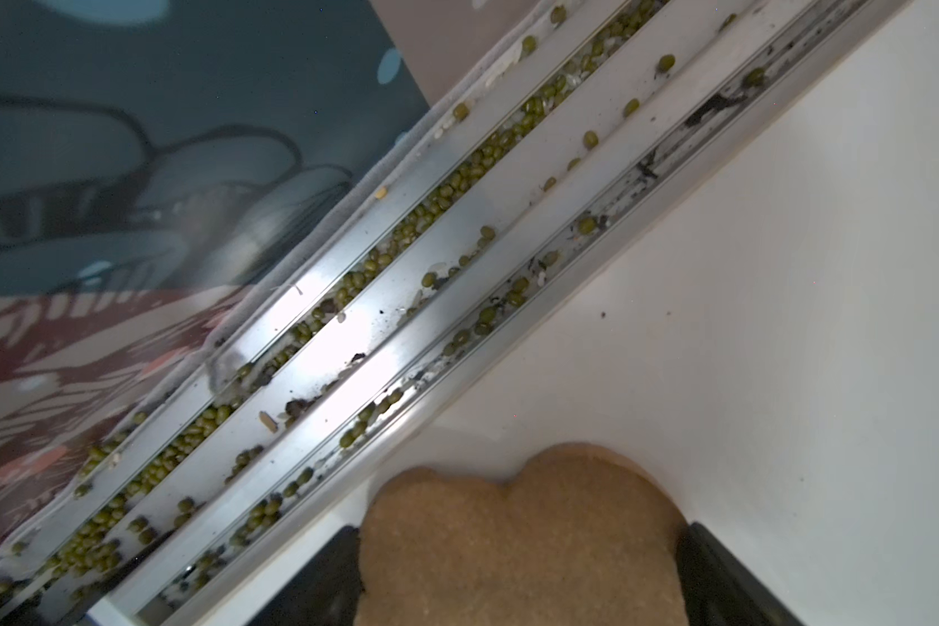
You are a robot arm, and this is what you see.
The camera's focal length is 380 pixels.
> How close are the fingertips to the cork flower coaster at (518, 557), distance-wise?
5 mm
